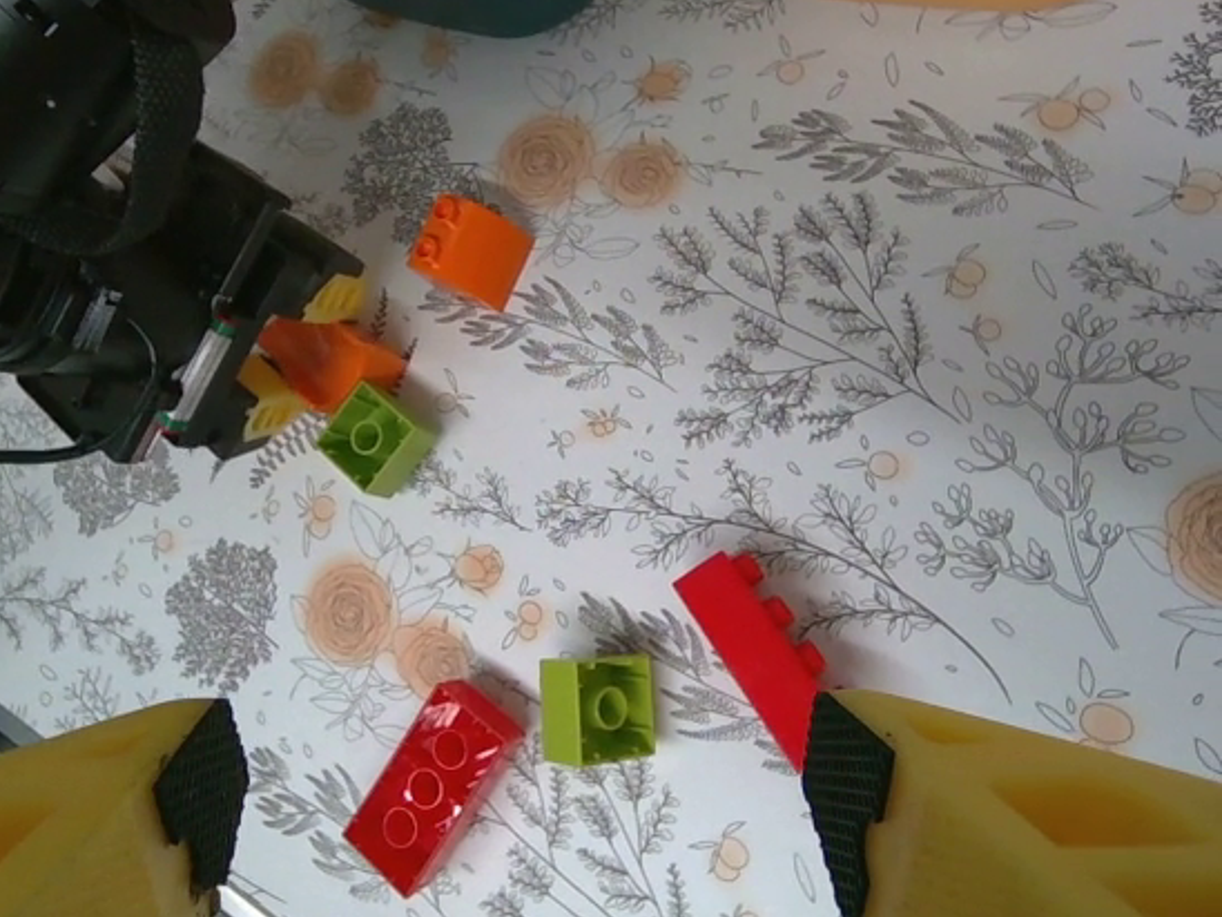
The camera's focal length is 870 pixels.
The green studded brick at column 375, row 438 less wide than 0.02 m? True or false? false
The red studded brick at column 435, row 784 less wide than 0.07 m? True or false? true
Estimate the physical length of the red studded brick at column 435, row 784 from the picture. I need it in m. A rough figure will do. 0.07 m
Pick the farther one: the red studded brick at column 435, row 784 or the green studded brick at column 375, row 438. the green studded brick
